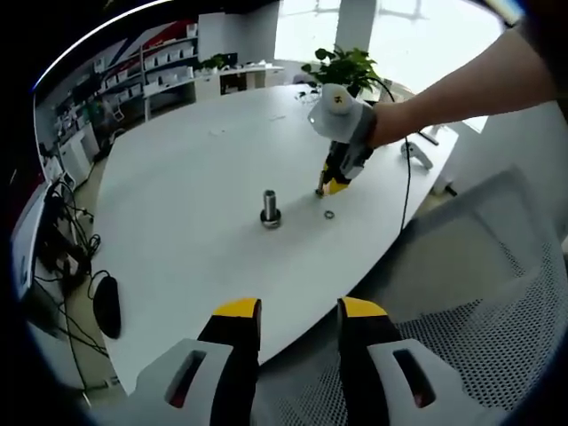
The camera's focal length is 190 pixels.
In this image, the depth of the point at x=240, y=186 is roughly 37.7 cm.
The camera sees the point at x=161, y=261 at a depth of 25.0 cm.
The camera is separated from the point at x=150, y=308 by 19.5 cm.
